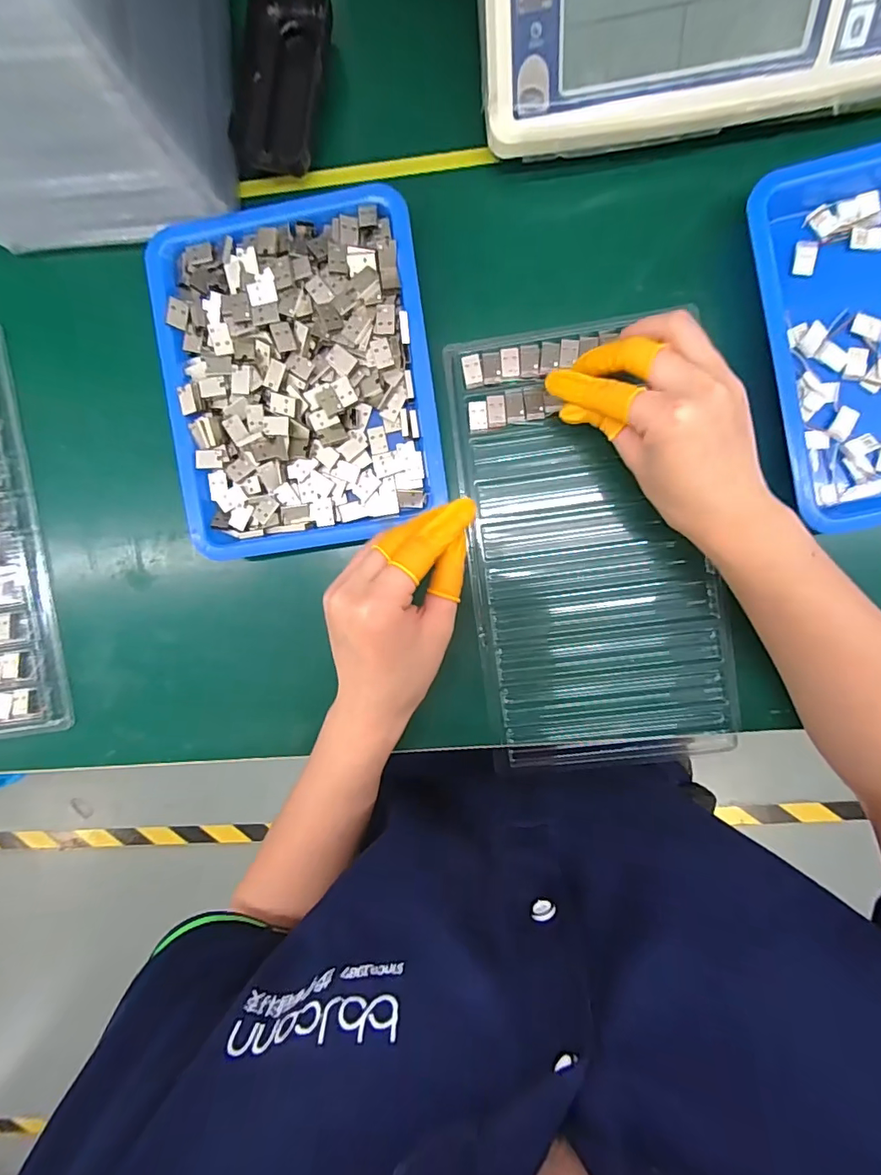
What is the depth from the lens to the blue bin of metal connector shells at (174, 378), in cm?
32.6
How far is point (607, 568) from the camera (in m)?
0.326
